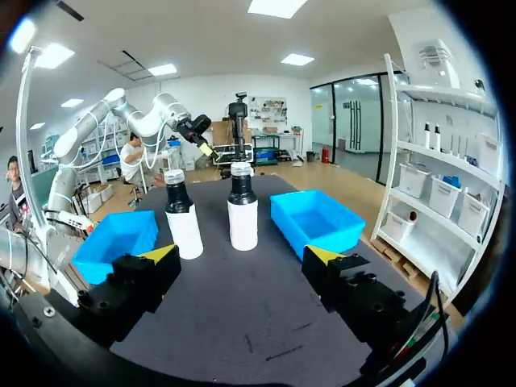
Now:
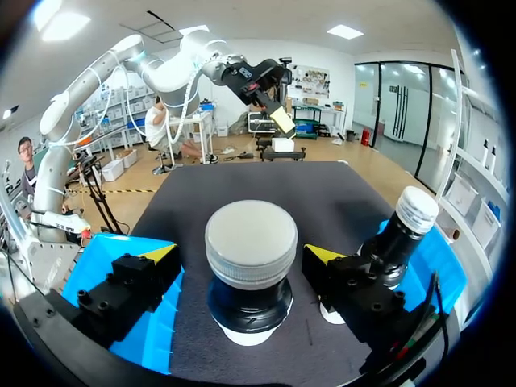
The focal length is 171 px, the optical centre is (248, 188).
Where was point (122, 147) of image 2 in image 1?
[98, 182]
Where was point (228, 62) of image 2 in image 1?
[179, 119]
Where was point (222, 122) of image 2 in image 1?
[189, 157]
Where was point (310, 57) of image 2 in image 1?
[267, 87]
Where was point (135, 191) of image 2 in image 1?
hidden
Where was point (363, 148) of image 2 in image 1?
[324, 166]
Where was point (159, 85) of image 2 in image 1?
[141, 131]
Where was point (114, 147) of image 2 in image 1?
[91, 182]
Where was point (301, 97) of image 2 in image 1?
[260, 126]
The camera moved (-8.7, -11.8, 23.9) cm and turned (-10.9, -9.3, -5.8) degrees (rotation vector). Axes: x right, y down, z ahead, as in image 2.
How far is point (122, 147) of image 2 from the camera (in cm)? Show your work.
Match in image 1: (98, 182)
Lens distortion: too large to triangulate
Depth ≈ 352.1 cm
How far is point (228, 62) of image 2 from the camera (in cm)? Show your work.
Match in image 1: (179, 119)
Lens distortion: too large to triangulate
Depth ≈ 26.6 cm
